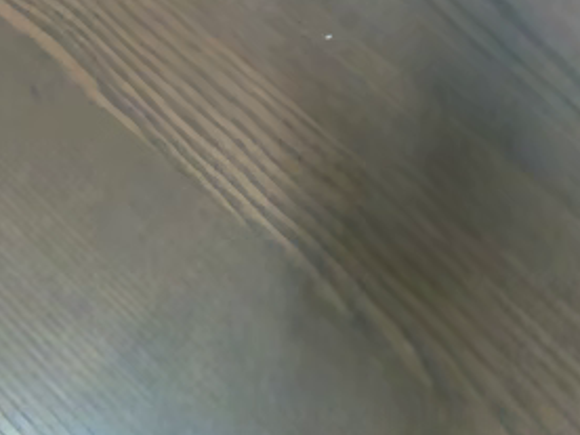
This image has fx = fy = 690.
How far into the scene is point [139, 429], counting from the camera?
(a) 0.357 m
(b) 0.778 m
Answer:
(a) 0.357 m
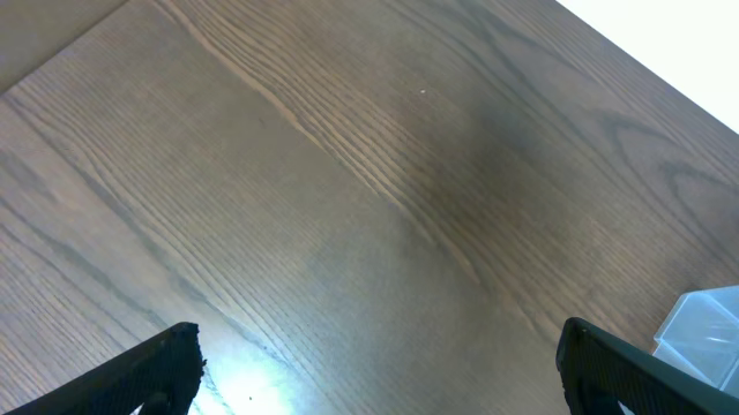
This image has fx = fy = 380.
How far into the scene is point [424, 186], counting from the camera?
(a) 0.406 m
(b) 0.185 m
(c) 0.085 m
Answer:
(a) 0.406 m
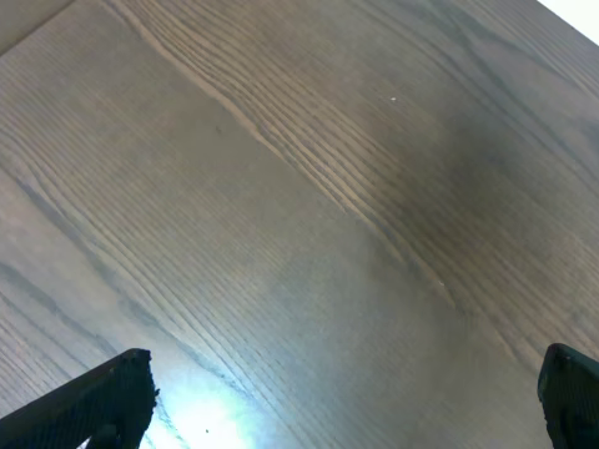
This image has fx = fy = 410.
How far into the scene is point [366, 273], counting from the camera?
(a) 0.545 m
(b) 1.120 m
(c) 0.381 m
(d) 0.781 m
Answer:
(c) 0.381 m
